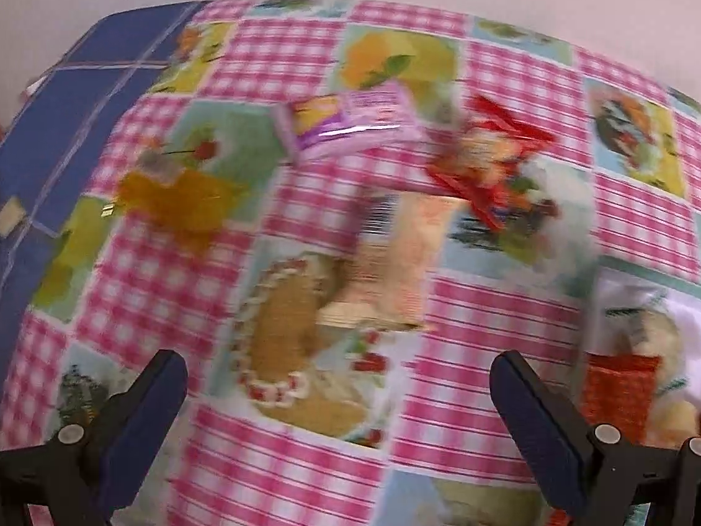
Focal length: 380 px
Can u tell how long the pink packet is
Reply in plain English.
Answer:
Roughly 103 mm.
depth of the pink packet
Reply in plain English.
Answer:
Roughly 259 mm.
